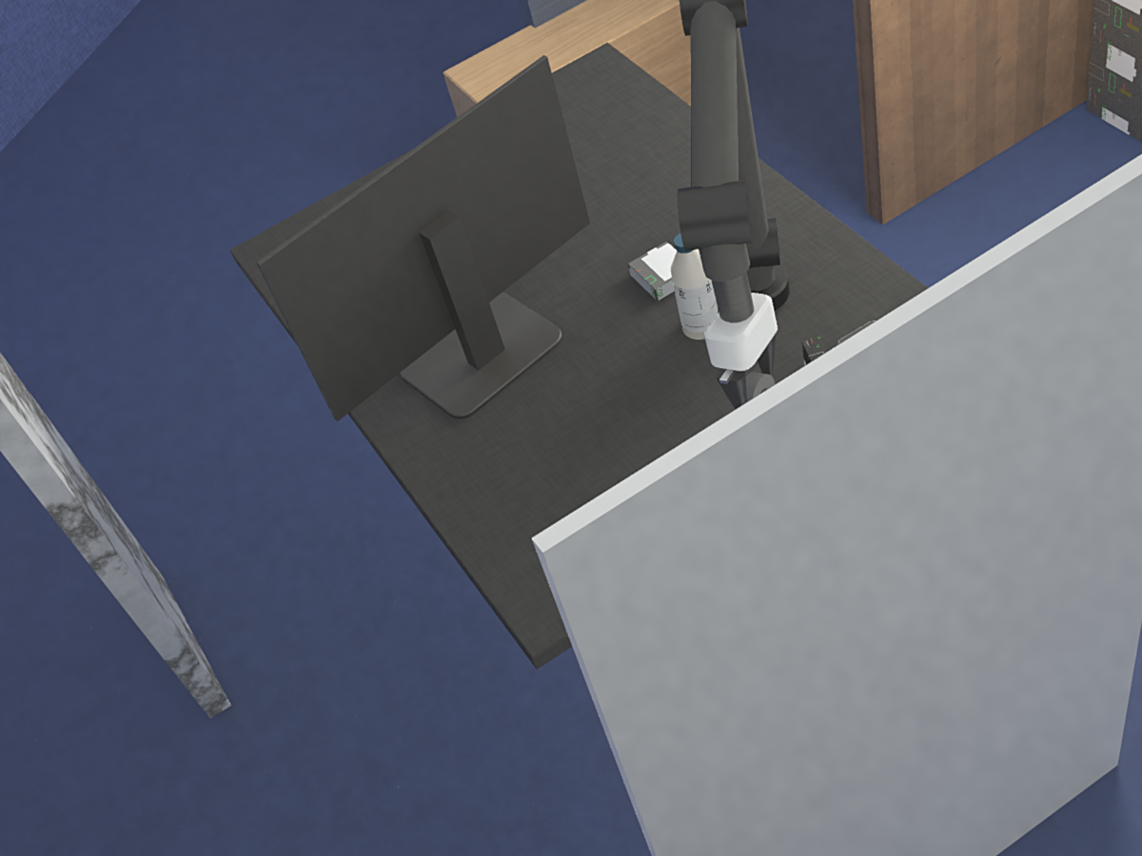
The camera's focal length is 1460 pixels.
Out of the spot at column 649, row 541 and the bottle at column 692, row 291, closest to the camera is the spot at column 649, row 541.
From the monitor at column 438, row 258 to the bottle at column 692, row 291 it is 0.37 metres.
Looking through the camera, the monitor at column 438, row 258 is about 2.03 metres away.
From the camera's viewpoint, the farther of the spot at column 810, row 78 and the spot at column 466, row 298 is the spot at column 810, row 78.
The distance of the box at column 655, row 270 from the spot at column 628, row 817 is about 1.00 metres.
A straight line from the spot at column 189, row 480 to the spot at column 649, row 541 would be 2.21 metres long.
